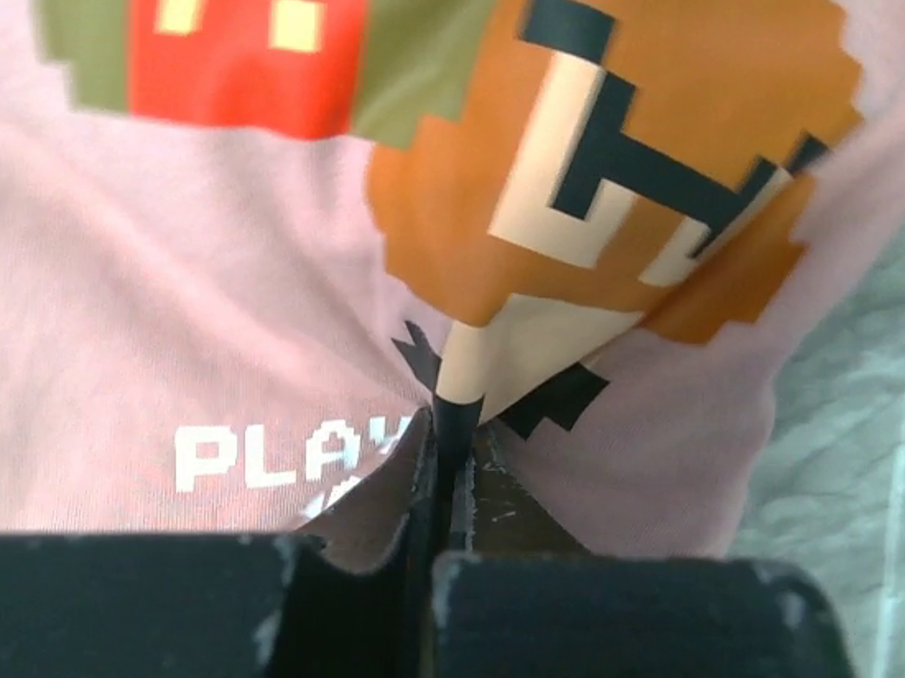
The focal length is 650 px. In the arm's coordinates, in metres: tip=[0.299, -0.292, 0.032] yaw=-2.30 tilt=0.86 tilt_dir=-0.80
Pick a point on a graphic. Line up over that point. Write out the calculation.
Graphic: pixel (311, 45)
Going straight down, the gripper lands at: (455, 418)
Error right in the picture ~ -0.032 m
Error up in the picture ~ 0.080 m
Picture right, in the arm's axes = (cos(yaw), sin(yaw)) = (cos(-2.30), sin(-2.30)) = (-0.666, -0.746)
Picture up, in the arm's axes = (-sin(yaw), cos(yaw)) = (0.746, -0.666)
Move = error right * picture right + error up * picture up = -0.032 * (-0.666, -0.746) + 0.080 * (0.746, -0.666) = (0.081, -0.029) m
Goal = tip + move = (0.299, -0.292) + (0.081, -0.029) = (0.380, -0.321) m
Distance to move = sqrt(0.081**2 + (-0.029)**2) = 0.086 m
Lined up before the move (within 0.02 m)? 0.086 >= 0.02, so no
